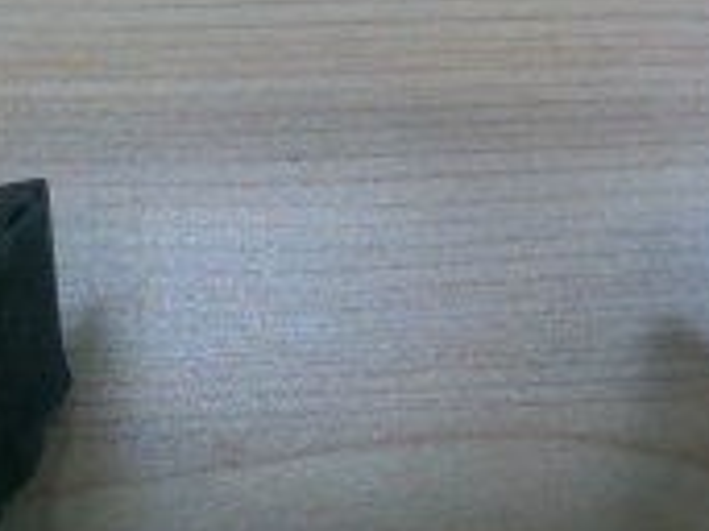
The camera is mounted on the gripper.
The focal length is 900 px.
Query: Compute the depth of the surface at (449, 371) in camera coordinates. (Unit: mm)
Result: It's about 110mm away.
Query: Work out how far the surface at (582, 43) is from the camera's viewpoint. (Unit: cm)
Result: I'd estimate 12.9cm.
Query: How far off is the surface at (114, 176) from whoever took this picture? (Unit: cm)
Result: About 11.9cm.
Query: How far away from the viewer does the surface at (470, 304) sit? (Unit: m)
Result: It's 0.113m away.
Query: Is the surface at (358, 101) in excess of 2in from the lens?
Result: Yes.
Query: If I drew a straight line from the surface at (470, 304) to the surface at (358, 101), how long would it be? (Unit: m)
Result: Estimated: 0.033m.
